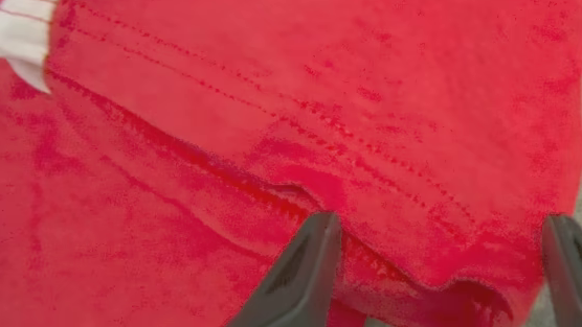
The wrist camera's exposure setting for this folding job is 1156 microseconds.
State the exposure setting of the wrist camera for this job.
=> 1156 microseconds
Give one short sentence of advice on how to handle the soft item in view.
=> Pinch it gently near an edge and lift slowly so it doesn't snag or bunch up.
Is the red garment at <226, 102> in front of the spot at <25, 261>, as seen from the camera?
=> Yes
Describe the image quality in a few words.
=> Slightly soft, with blotchy compression artifacts
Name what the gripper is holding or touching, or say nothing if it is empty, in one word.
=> Fabric
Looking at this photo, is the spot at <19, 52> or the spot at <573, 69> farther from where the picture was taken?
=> The spot at <19, 52>
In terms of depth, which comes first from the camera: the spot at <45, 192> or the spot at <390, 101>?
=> The spot at <390, 101>
